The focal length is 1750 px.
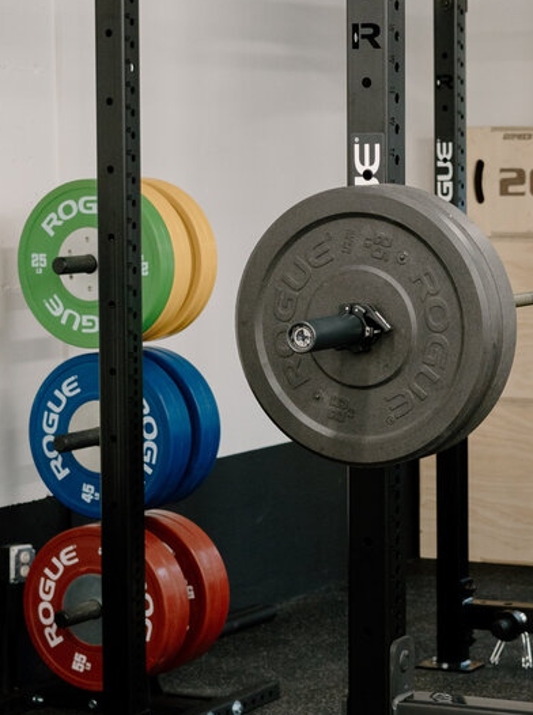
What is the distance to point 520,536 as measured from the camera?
6560 mm

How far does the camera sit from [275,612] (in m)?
5.85

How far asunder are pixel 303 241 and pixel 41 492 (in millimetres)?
2647

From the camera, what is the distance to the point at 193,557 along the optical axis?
4332mm

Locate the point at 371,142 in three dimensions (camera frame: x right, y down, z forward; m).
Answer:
(0.15, -0.31, 2.49)

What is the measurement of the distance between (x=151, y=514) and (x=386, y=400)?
216cm

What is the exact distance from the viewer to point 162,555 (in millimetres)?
4302

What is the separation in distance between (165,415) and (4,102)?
1.04 metres

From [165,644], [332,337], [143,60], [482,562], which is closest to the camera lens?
[332,337]

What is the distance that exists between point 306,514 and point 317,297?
3.88 m

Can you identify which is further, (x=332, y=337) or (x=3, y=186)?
(x=3, y=186)

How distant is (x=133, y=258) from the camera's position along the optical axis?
12.4 feet

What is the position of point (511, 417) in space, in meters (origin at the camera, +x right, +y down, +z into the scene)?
(0.91, 0.22, 6.48)

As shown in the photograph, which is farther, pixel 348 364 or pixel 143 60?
pixel 143 60

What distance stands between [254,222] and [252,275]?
351cm

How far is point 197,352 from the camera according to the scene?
567cm

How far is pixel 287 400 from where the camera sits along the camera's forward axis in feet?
8.02

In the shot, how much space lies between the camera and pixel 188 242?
4302mm

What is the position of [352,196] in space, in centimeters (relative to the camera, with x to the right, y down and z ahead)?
(12, -22, 236)

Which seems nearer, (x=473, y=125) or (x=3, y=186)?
(x=3, y=186)

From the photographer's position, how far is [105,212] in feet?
12.3

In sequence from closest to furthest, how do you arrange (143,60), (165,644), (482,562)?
(165,644)
(143,60)
(482,562)

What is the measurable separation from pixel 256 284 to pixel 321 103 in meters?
3.95
